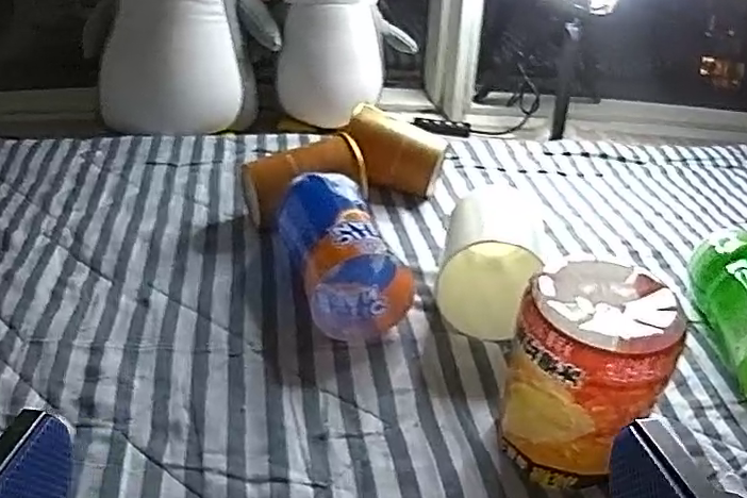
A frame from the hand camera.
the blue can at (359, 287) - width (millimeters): 53
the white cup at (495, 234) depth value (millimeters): 384
